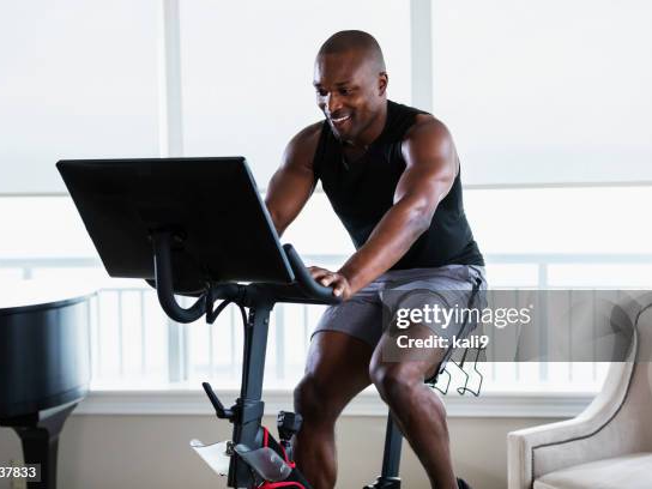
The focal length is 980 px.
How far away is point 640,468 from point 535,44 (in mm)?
1679

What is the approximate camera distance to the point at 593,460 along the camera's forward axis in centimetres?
301

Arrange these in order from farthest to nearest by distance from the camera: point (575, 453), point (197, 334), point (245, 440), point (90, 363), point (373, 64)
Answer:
point (197, 334)
point (90, 363)
point (575, 453)
point (373, 64)
point (245, 440)

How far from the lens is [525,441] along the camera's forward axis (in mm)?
2914

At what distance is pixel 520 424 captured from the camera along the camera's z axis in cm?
367

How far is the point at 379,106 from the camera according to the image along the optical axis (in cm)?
251

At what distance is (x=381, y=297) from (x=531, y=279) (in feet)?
24.5

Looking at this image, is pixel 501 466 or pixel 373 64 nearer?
pixel 373 64

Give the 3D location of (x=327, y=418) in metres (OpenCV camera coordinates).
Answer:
(0.00, 0.45, 2.55)

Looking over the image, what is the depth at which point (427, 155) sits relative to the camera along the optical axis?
7.79 ft

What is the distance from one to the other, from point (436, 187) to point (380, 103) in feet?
1.10

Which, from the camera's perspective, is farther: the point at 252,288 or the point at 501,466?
the point at 501,466

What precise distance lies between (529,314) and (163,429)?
4.85 feet

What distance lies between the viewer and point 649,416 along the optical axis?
3098 mm

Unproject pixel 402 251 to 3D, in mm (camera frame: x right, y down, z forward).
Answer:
(163, 14, 2109)

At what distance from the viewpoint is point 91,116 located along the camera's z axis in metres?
3.87

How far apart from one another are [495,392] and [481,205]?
6.95 metres

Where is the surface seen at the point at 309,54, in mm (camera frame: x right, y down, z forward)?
(-64, -755, 3906)

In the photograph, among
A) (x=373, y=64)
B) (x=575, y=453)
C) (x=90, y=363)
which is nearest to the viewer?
(x=373, y=64)

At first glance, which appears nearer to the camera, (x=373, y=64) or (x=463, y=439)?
(x=373, y=64)

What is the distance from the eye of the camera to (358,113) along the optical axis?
2.42 meters

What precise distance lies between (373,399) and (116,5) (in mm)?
1837

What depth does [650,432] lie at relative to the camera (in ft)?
10.2
